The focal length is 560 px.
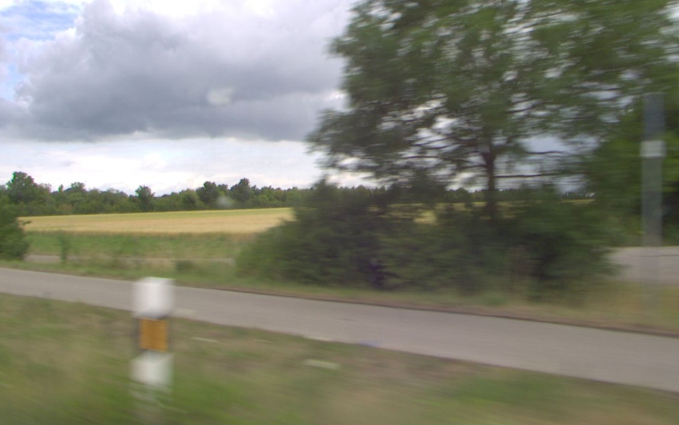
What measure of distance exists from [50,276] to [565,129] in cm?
1140

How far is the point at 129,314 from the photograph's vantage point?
7861 millimetres

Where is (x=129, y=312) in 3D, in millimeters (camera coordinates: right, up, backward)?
(-3097, -1409, -8372)

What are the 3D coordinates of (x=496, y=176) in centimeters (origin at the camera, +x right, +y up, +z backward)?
(324, 72, -1146)

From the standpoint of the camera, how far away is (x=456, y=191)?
37.0 ft

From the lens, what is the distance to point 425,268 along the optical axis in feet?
33.2

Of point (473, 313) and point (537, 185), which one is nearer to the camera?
point (473, 313)

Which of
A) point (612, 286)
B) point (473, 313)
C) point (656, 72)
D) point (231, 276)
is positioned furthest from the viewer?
point (231, 276)

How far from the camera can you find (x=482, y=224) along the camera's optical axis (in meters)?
10.5

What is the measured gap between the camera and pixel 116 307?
8748 mm

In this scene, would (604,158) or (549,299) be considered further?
(549,299)

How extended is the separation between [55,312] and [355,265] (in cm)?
550

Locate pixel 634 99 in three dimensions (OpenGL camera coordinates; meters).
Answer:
(4.41, 1.63, -8.23)

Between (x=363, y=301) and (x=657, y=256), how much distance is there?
13.1 metres

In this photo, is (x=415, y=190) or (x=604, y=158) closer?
(x=604, y=158)

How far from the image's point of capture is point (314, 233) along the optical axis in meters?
11.5

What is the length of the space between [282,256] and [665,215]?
57.5ft

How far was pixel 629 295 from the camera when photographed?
9.73 metres

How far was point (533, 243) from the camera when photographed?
10.4 meters

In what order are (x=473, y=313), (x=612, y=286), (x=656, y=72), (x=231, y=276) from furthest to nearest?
(x=231, y=276) → (x=612, y=286) → (x=656, y=72) → (x=473, y=313)

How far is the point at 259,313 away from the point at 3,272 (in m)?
9.27

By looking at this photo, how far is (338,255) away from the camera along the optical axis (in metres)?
11.4

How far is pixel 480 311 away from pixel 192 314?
13.5 feet
